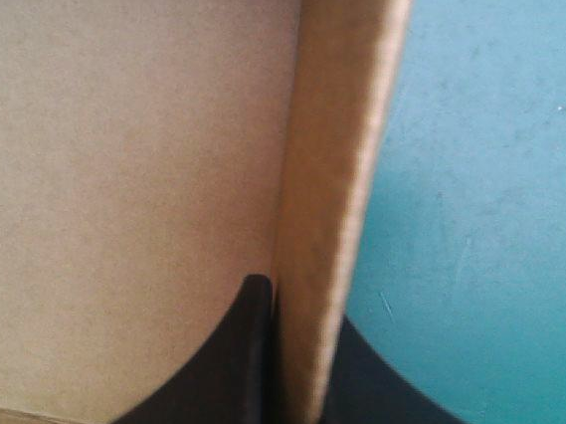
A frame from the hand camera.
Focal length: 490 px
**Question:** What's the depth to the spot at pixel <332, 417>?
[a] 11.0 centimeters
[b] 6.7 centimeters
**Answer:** b

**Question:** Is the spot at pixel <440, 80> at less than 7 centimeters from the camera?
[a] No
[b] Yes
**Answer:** a

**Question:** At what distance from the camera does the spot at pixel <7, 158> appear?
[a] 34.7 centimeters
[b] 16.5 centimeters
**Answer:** b

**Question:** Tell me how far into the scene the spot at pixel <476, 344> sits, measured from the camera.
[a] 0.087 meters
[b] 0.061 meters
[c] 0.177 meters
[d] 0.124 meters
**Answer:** c

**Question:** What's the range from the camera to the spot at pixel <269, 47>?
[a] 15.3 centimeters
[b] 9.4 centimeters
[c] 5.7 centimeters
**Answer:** a

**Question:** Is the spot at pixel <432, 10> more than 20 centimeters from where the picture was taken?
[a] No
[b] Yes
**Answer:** a

